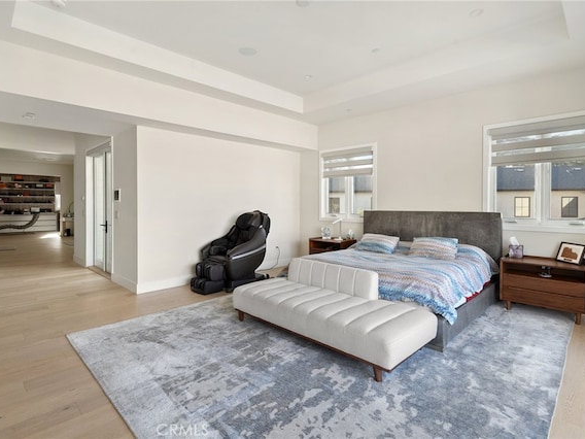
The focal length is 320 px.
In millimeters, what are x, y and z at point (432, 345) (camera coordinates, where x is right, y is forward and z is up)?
(1210, 2841, -1096)

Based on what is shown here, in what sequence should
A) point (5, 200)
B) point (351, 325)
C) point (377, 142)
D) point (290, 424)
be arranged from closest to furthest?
point (290, 424)
point (351, 325)
point (377, 142)
point (5, 200)

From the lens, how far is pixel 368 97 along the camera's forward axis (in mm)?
4718

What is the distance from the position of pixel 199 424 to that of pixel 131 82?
3808mm

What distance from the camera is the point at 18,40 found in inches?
120

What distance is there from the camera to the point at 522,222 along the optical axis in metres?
4.21

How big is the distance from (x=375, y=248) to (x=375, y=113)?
7.85 feet

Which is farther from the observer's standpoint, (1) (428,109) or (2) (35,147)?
(2) (35,147)

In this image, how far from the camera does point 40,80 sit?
329 centimetres

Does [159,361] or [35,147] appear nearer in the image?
[159,361]

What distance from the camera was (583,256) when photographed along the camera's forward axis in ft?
11.9

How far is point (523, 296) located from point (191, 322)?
373 centimetres

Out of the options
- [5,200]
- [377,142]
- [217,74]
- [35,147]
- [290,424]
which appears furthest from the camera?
[5,200]

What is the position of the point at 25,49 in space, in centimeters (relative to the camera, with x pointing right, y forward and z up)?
(-268, 320, 170)

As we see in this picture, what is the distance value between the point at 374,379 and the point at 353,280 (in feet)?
3.19

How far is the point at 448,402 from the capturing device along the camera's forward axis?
2091 mm

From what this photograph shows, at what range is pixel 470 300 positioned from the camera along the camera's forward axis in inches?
132

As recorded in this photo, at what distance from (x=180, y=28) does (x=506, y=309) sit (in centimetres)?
481

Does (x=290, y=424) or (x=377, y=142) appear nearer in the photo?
(x=290, y=424)

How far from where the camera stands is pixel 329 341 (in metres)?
2.53

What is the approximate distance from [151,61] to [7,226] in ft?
37.4

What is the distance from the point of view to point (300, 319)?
2.74 metres

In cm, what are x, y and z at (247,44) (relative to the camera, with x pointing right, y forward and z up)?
(-52, 371, 200)
